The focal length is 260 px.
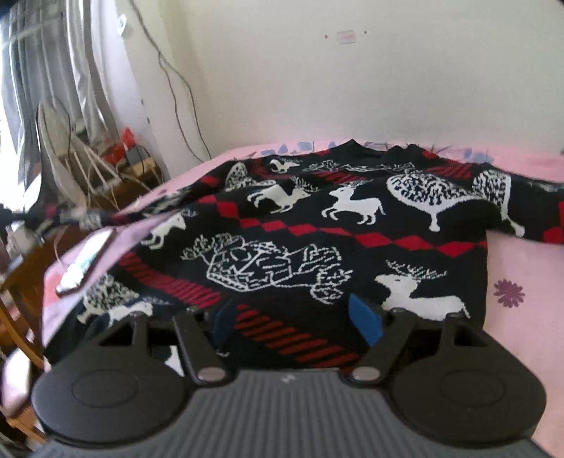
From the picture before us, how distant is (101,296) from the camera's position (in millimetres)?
246

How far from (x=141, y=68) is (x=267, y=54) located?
17.45 inches

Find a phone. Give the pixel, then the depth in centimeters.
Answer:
(86, 262), 35.7 centimeters

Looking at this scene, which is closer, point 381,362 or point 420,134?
point 381,362

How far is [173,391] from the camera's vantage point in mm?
46

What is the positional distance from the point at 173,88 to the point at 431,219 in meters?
0.810

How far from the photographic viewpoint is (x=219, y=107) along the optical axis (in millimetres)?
654

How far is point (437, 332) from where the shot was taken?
2.93 inches

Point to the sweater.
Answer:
(317, 229)

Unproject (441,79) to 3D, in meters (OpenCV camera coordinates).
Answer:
(0.243, -0.237, 0.312)

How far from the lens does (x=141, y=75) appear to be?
0.619 meters

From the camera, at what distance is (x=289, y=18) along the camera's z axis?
1.307ft

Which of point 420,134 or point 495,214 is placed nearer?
point 495,214

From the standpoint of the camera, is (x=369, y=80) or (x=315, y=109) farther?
(x=315, y=109)

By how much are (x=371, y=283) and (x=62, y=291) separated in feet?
1.476

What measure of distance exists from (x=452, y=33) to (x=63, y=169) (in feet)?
3.242

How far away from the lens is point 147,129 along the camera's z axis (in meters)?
0.706

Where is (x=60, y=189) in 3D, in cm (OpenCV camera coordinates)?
(-71.6, -13.0, 60.2)

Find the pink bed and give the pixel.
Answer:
(521, 254)

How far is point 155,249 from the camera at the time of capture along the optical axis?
28.2 centimetres
